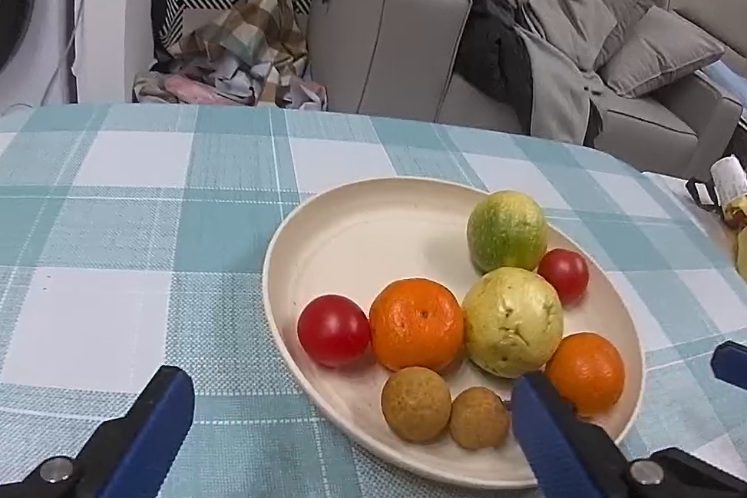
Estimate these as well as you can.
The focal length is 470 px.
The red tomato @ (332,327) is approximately 3 centimeters in width.
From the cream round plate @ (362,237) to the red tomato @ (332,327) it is 9 centimeters.
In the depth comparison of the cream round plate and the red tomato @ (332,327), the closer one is the red tomato.
